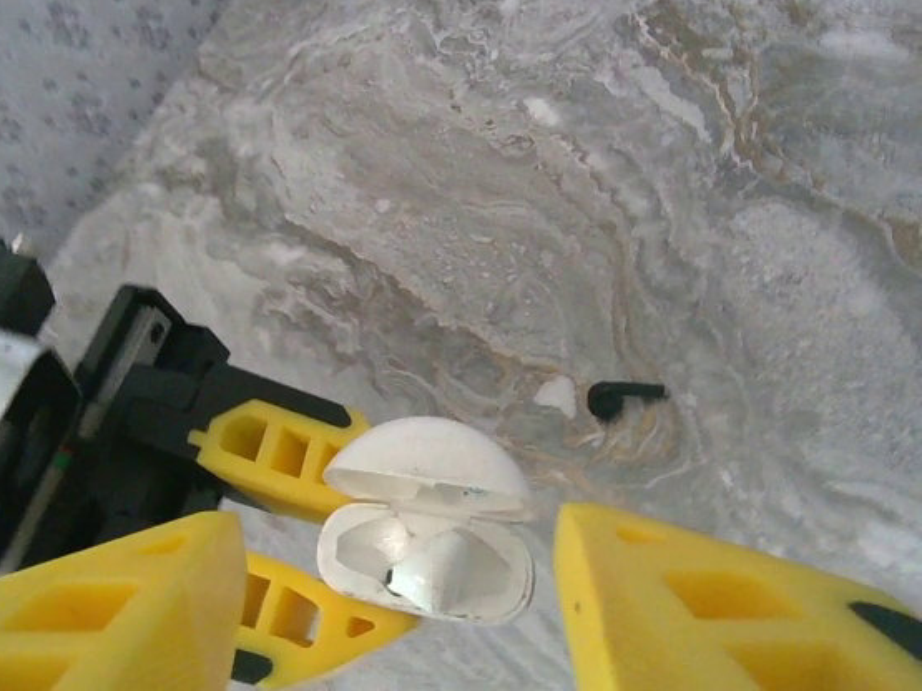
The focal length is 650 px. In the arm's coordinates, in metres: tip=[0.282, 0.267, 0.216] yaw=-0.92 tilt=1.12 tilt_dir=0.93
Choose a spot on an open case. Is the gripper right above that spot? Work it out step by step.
Open case: pixel (424, 550)
Going straight down, the gripper lands at: (538, 596)
Error right in the picture ≈ -0.018 m
Error up in the picture ≈ 0.009 m
Picture right, in the arm's axes = (cos(yaw), sin(yaw)) = (cos(-0.92), sin(-0.92)) = (0.606, -0.796)
Picture up, in the arm's axes = (-sin(yaw), cos(yaw)) = (0.796, 0.606)
Move = error right × picture right + error up × picture up = -0.018 × (0.606, -0.796) + 0.009 × (0.796, 0.606) = (-0.004, 0.020) m
Goal = tip + move = (0.282, 0.267) + (-0.004, 0.020) = (0.278, 0.287) m
Length of the move = √((-0.004)² + 0.020²) = 0.02040 m
Lined up (within 0.02 m)? 0.02040 ≥ 0.02, so no
